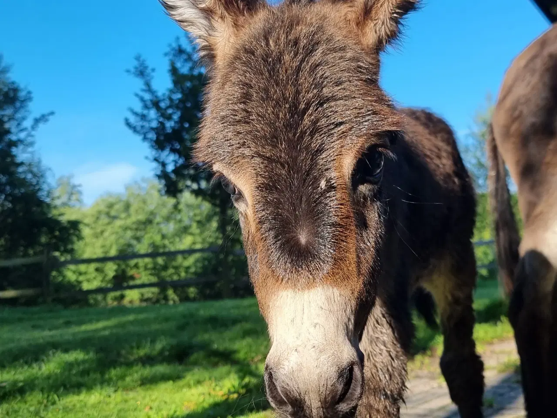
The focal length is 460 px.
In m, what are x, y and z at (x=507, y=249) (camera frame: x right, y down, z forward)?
(1.99, 0.35, 4.01)

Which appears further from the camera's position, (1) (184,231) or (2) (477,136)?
(2) (477,136)

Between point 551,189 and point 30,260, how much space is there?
1478 centimetres

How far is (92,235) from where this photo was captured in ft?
90.3

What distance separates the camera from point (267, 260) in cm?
191

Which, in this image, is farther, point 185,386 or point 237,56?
point 185,386

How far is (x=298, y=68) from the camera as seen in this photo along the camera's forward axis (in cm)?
212

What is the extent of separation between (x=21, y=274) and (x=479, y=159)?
82.5ft

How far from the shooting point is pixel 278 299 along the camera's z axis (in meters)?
1.82

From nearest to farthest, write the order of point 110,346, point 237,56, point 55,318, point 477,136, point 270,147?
point 270,147 → point 237,56 → point 110,346 → point 55,318 → point 477,136

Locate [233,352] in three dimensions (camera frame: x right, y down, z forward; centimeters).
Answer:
(-56, 180, 579)

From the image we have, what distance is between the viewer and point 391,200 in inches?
113

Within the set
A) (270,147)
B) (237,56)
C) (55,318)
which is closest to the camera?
(270,147)

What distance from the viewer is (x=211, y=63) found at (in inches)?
116

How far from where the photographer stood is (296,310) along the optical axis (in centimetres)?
173

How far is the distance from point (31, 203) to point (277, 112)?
1802 cm

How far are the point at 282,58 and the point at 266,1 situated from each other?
94cm

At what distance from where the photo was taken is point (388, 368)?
9.16ft

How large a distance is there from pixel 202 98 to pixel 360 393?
6.44 ft

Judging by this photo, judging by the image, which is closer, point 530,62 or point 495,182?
point 530,62

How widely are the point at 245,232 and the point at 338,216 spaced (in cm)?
61

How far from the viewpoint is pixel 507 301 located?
4012mm

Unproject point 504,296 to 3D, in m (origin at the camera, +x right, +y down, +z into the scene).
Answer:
(1.98, 0.76, 4.03)
